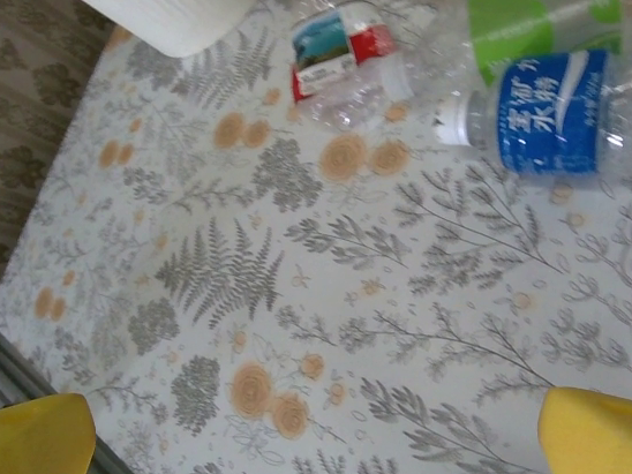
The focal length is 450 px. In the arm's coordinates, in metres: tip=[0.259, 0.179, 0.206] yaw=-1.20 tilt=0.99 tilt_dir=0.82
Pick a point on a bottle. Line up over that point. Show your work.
Bottle: pixel (588, 112)
Spot straight below the gripper: (511, 424)
Error right in the picture ≈ 0.072 m
Error up in the picture ≈ 0.133 m
Picture right, in the arm's axes = (cos(yaw), sin(yaw)) = (cos(-1.20), sin(-1.20)) = (0.362, -0.932)
Picture up, in the arm's axes = (-sin(yaw), cos(yaw)) = (0.932, 0.362)
Move = error right × picture right + error up × picture up = 0.072 × (0.362, -0.932) + 0.133 × (0.932, 0.362) = (0.150, -0.019) m
Goal = tip + move = (0.259, 0.179) + (0.150, -0.019) = (0.409, 0.160) m
Length of the move = √(0.150² + (-0.019)²) = 0.151 m
Lined up already (within 0.02 m)? 0.151 ≥ 0.02, so no
